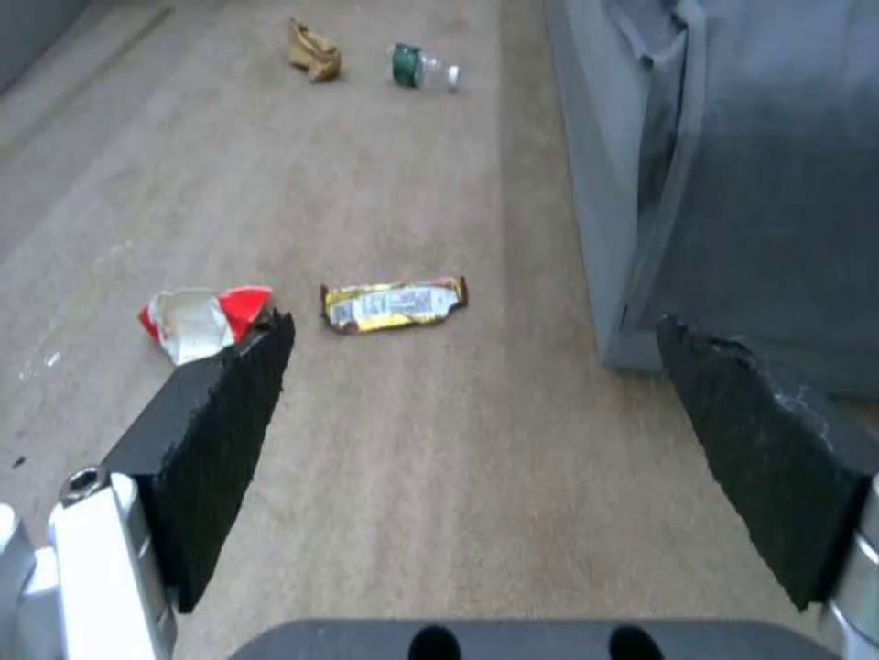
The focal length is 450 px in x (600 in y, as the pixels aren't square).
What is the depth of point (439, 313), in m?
0.616
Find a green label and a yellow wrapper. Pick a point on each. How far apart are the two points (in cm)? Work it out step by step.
Green label: pixel (407, 58), depth: about 96.8 cm
Yellow wrapper: pixel (355, 310), depth: about 61.6 cm
Offset in the image plane: about 42.7 cm
Depth offset = 96.8 - 61.6 = 35.2 cm
Distance = sqrt(offset in the image plane^2 + depth offset^2) = sqrt(42.7^2 + 35.2^2) = 55.3 cm
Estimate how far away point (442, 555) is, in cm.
44.5
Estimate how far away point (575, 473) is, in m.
0.494
